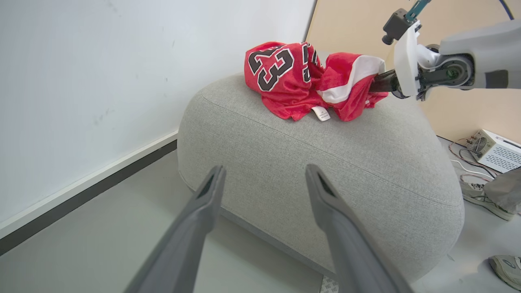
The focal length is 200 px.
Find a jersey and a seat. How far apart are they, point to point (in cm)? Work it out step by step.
Jersey: at (276, 77), depth: about 32.3 cm
Seat: at (325, 162), depth: about 31.5 cm
Offset across the image: about 15.9 cm
Depth offset = 32.3 - 31.5 = 0.8 cm
Distance = sqrt(offset across the image^2 + depth offset^2) = sqrt(15.9^2 + 0.8^2) = 15.9 cm
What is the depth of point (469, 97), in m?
1.179
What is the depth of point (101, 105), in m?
0.429
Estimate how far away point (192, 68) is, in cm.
62.6
